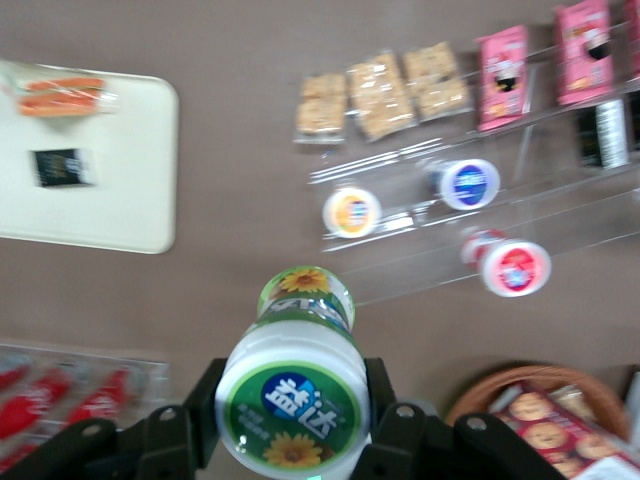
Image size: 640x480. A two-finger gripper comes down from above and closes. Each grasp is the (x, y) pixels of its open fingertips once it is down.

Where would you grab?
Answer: [[63, 143], [72, 191]]

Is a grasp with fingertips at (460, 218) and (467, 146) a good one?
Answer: Yes

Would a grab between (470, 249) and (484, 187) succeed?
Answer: No

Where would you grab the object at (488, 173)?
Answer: [[455, 215], [468, 150]]

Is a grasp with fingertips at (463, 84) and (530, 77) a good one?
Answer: Yes

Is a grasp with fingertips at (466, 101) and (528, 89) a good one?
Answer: Yes

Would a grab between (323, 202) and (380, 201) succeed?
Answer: Yes

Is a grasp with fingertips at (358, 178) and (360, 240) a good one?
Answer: Yes

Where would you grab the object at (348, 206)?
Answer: [[321, 220], [382, 200]]

